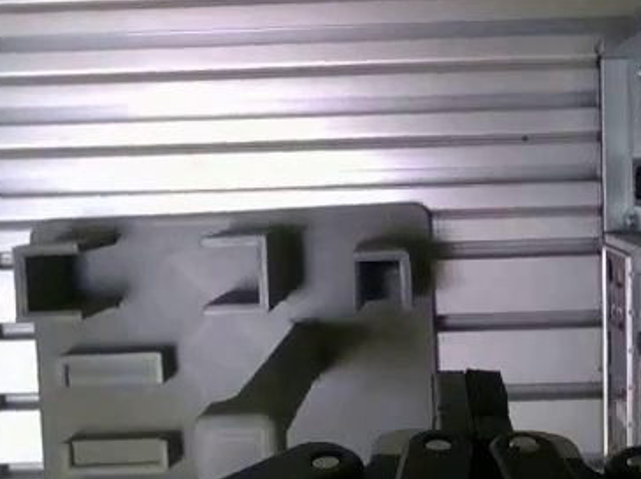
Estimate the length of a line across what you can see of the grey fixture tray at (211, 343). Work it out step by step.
True size ≈ 21.3 cm
Edges: (41, 381), (434, 359)
Apparent size = √((434 − 41)² + (381 − 359)²) = 394 px
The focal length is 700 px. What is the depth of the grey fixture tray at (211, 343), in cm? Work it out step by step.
Distance = focal length × true size / apparent size = 700 × 21.3 / 394 = 37.8 cm
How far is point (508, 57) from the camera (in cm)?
36.9
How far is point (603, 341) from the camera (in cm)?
36.7
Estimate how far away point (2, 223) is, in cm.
38.2
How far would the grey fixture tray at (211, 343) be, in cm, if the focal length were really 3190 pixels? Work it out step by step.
Distance = focal length × true size / apparent size = 3190 × 21.3 / 394 = 172.5 cm
